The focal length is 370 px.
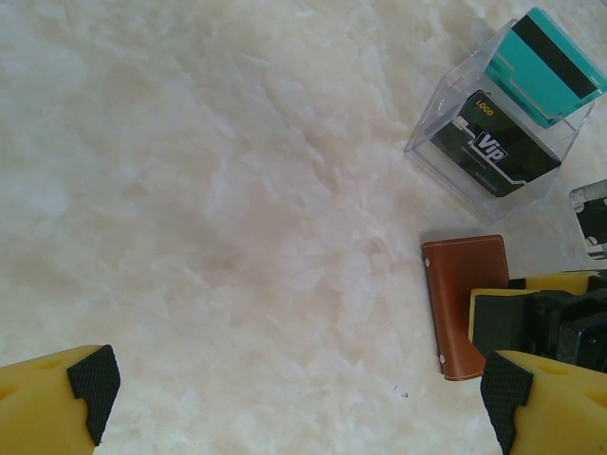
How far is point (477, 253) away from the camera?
29.3cm

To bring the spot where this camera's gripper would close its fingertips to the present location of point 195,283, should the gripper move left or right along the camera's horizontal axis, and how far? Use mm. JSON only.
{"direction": "left", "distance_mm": 63}

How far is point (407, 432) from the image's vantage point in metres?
0.267

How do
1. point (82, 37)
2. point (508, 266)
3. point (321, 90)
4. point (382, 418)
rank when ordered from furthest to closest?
1. point (508, 266)
2. point (321, 90)
3. point (382, 418)
4. point (82, 37)

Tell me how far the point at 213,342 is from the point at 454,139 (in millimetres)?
241

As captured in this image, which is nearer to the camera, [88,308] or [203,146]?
[88,308]

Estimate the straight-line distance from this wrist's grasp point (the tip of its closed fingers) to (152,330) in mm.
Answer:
152

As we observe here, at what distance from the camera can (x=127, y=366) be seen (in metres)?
0.209

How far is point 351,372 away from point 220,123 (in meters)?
0.193

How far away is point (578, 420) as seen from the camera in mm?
64

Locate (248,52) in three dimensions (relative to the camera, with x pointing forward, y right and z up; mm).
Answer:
(268, -36, 129)

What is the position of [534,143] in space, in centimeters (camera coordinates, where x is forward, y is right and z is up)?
(28.3, 18.2, 6.7)

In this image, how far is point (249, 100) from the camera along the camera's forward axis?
0.263 metres

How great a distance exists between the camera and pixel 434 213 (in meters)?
0.308

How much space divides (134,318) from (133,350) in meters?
0.018

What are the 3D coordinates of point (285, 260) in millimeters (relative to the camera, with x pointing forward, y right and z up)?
(254, -8, -20)

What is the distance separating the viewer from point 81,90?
0.733ft

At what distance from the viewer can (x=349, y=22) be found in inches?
12.08

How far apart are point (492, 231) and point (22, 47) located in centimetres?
36.9

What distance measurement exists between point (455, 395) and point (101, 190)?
292mm

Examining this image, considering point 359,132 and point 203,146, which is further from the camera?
point 359,132

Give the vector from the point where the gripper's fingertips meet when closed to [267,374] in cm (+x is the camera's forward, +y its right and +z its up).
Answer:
(14.4, -1.9, -5.8)

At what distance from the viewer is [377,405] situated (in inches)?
10.32

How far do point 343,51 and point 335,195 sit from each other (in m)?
0.122

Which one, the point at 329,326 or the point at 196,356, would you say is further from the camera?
the point at 329,326

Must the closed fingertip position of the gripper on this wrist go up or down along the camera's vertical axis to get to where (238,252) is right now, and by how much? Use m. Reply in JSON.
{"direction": "up", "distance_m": 0.020}

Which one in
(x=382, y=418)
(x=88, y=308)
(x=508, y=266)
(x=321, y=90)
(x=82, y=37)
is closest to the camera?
(x=88, y=308)
